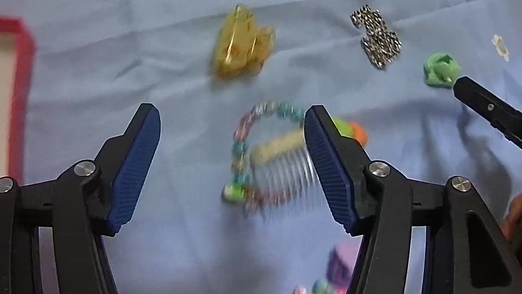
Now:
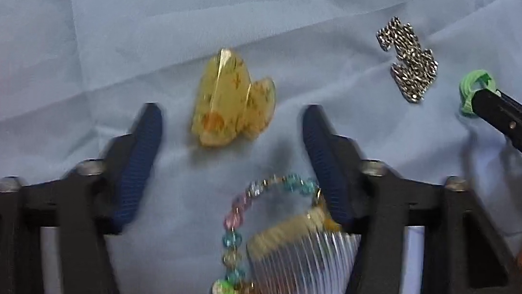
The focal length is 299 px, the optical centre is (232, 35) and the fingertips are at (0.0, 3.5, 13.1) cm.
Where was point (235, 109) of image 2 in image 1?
[247, 45]
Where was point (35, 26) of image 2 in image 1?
out of view
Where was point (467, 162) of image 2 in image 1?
[428, 122]
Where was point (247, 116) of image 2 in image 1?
[254, 51]
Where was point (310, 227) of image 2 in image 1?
[299, 142]
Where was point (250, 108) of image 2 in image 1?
[257, 46]
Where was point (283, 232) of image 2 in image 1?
[280, 147]
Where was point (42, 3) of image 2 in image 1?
out of view
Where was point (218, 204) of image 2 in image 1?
[229, 120]
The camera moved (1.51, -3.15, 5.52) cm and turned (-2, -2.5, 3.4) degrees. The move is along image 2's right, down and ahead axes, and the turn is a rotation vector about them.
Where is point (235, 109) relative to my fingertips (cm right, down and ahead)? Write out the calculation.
Match in image 1: (247, 45)
Lens distortion: small
Without the rotation = (247, 45) rotated by (2, 2.5, -3.4) degrees = (260, 33)
Parallax in y = 33 − 109 = -76 px
Pixels from centre = 33 − 35 = -2 px
Depth = (focal length × move down − pixels from centre × move ahead) ÷ parallax = (299 × (-3.15) − (-2) × 5.52) ÷ (-76) = (-941.85 − (-11.04)) ÷ (-76) = -930.81 ÷ (-76) = 12.2 cm
Right of the camera = (x − centre x) × depth ÷ focal length = (235 − 232) × 12.2 ÷ 299 = 0.1 cm
Down from the camera = (y − centre y) × depth ÷ focal length = (109 − 35) × 12.2 ÷ 299 = 3.0 cm
Offset = (right, down, depth) − fingertips = (0.1, 3.0, 12.2) − (0.0, 3.5, 13.1) = (0.1, -0.5, -0.9) cm
Between the fingers? yes
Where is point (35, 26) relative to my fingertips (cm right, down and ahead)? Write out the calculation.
Match in image 1: out of view, so can't triangulate
Depth ≈ 13.2 cm
Right of the camera ≈ -10.3 cm
Down from the camera ≈ -0.4 cm
Offset = (right, down, depth) − fingertips = (-10.3, -0.4, 13.2) − (0.0, 3.5, 13.1) = (-10.3, -3.9, 0.1) cm
Between the fingers? no
